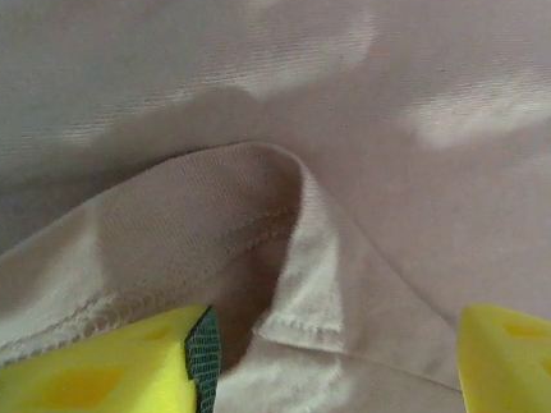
Input: Can you confirm the jaws are lined up with the cloth seen at [472, 36] to within 0.024 meters? (yes/no)
Output: no
Input: How far forward must the end effector still travel before its fingertips come level with the cloth seen at [472, 36]? Round it.
Output: Ignoring sideways offset, the cloth seen at [472, 36] is ahead of the fingertips along the gripper's pointing direction by 0.06 meters.
